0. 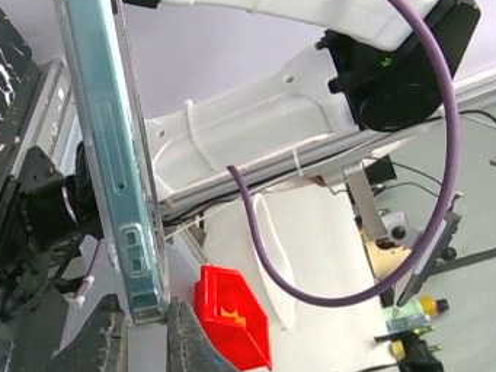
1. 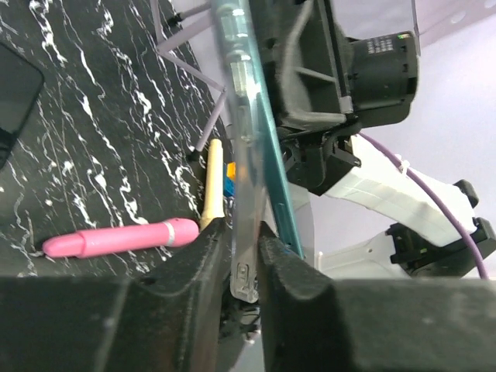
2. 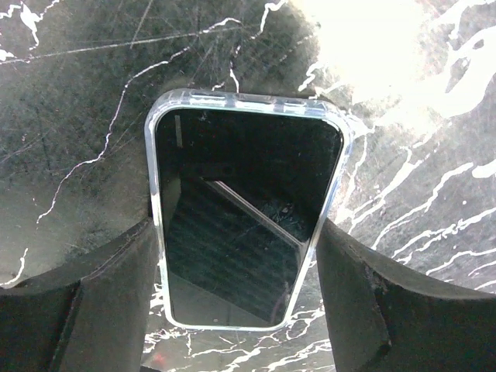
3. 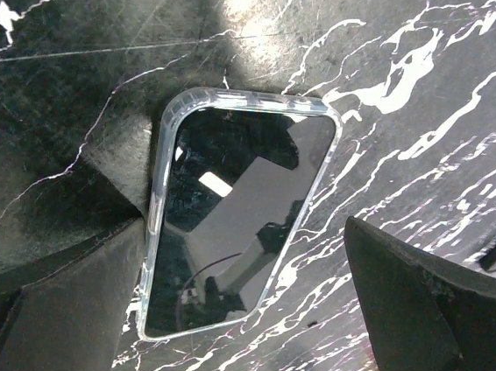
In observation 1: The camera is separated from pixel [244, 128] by 9.8 cm.
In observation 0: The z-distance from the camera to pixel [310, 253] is 255.5 cm.
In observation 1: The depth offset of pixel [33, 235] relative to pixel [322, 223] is -50.9 cm.
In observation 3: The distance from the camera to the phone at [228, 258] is 17.5 cm.
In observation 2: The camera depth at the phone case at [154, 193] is 12.5 cm.
